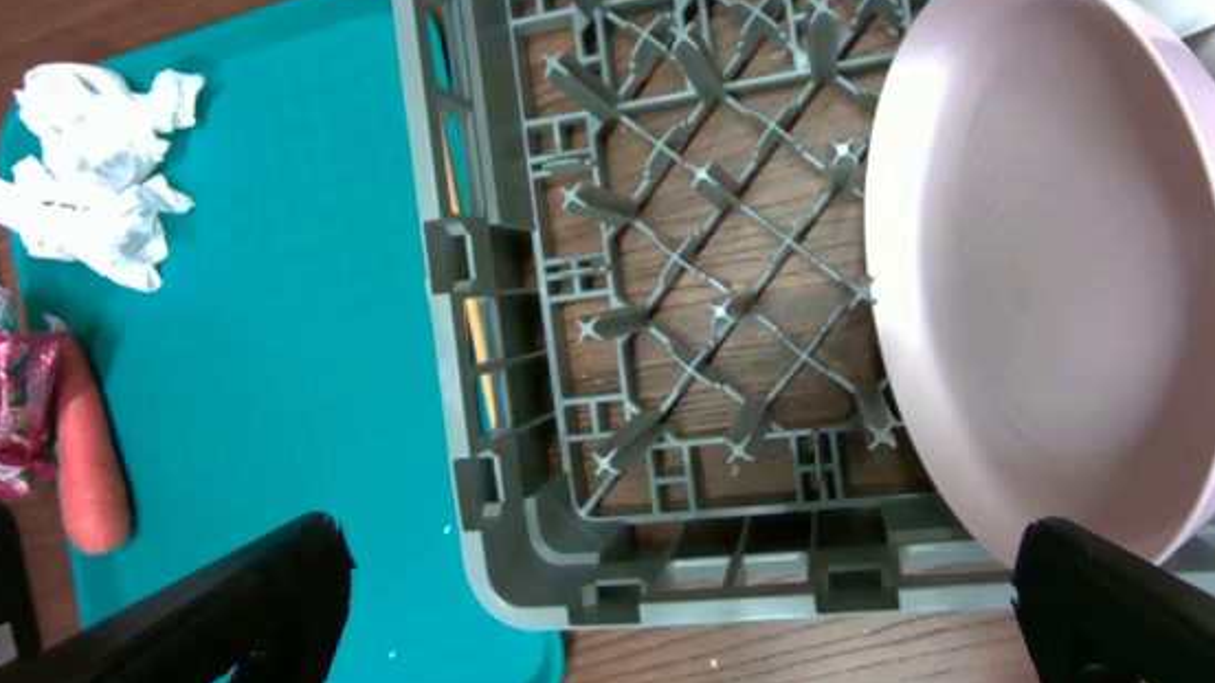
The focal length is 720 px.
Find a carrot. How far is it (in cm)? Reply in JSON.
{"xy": [88, 471], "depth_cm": 41.4}
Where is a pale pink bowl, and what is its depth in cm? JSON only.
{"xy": [1071, 238], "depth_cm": 21.5}
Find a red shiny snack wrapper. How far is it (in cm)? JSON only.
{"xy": [20, 370], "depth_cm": 40.1}
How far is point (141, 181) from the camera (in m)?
0.414
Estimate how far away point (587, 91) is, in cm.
32.9
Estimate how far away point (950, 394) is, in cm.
28.1
